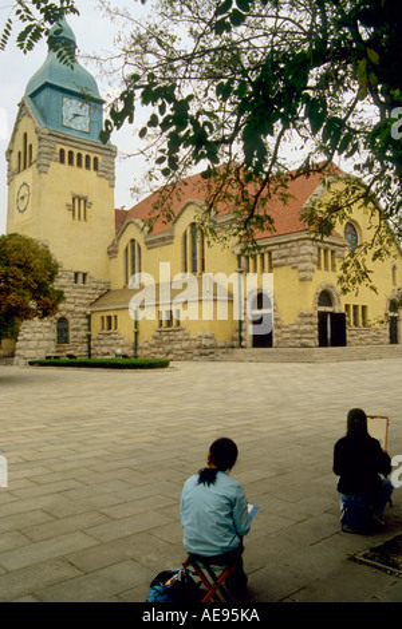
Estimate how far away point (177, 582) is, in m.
2.895
